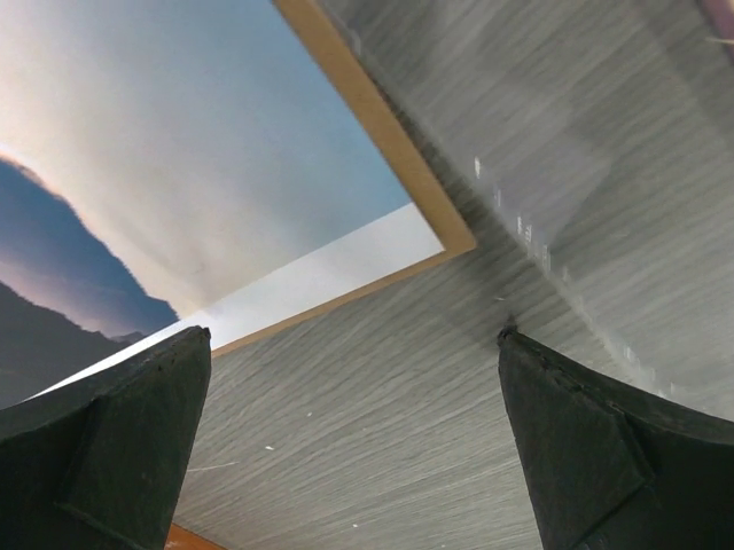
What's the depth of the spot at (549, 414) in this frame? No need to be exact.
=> Approximately 11 centimeters.
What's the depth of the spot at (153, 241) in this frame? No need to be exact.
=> Approximately 14 centimeters.
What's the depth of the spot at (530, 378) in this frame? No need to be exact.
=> Approximately 12 centimeters.
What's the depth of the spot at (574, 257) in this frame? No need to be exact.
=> Approximately 13 centimeters.
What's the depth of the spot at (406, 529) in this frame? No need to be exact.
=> Approximately 24 centimeters.
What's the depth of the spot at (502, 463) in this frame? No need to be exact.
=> Approximately 19 centimeters.
